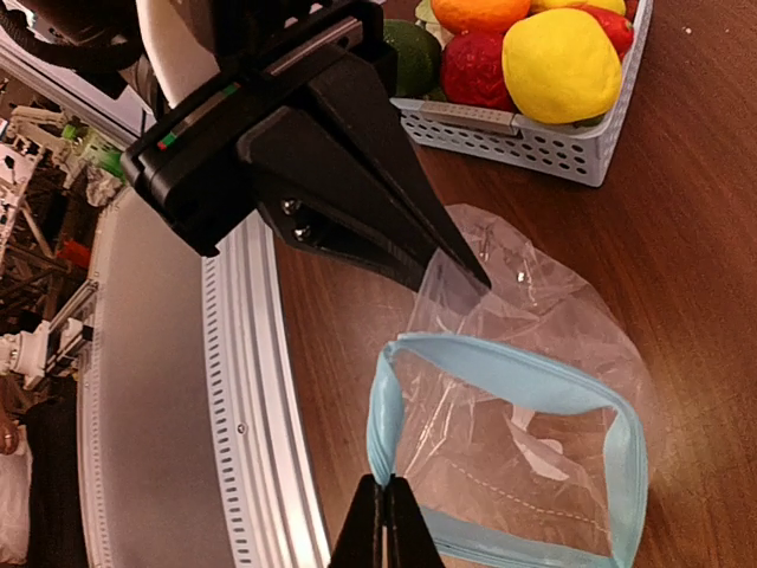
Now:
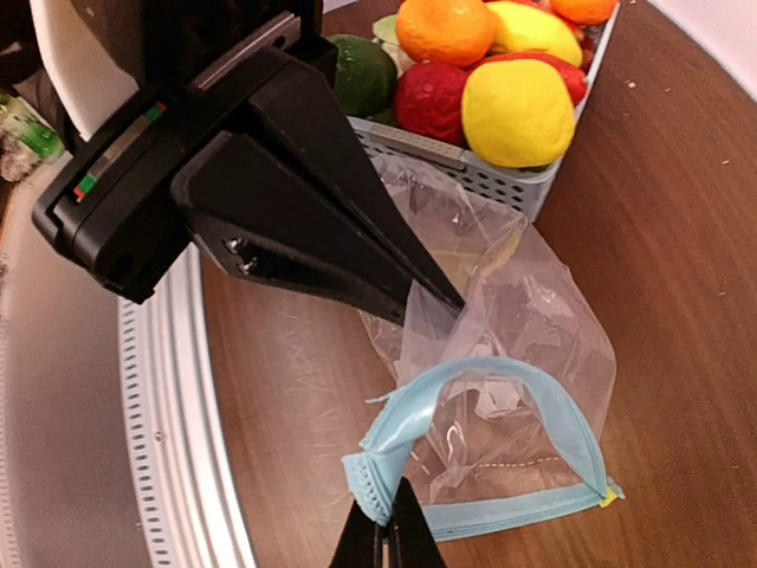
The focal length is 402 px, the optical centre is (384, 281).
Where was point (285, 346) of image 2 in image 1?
[360, 332]
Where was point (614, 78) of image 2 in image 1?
[669, 26]
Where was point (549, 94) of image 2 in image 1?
[586, 38]
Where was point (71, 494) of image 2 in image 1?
[159, 488]
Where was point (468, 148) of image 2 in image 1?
[518, 111]
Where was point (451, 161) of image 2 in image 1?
[504, 128]
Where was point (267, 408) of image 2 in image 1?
[344, 396]
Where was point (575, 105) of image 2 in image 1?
[621, 51]
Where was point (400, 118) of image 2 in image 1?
[448, 92]
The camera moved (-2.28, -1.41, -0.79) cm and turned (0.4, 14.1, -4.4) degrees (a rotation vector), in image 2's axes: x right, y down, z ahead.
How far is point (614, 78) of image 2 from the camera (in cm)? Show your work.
Same point in image 1: (669, 26)
Lens distortion: too large to triangulate
Depth ≈ 37.2 cm
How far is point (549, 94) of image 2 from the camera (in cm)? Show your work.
Same point in image 1: (586, 38)
Lens distortion: too large to triangulate
Depth ≈ 20.7 cm
